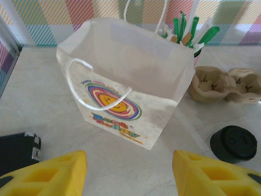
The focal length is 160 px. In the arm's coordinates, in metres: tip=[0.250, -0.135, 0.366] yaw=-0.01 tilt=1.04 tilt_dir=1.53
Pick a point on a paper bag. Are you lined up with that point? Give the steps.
Paper bag: at (123, 78)
Going straight down, the gripper lands at: (120, 193)
Gap right in the picture ≈ -0.002 m
Gap up in the picture ≈ 0.261 m
Picture right, in the arm's axes = (cos(yaw), sin(yaw)) = (cos(-0.01), sin(-0.01)) = (1.000, -0.010)
Picture up, in the arm's axes = (-sin(yaw), cos(yaw)) = (0.010, 1.000)
Move = gap right × picture right + gap up × picture up = -0.002 × (1.000, -0.010) + 0.261 × (0.010, 1.000) = (0.001, 0.261) m
Goal = tip + move = (0.250, -0.135) + (0.001, 0.261) = (0.251, 0.126) m
Distance to move = √(0.001² + 0.261²) = 0.261 m
Lined up (within 0.02 m)? 0.261 ≥ 0.02, so no
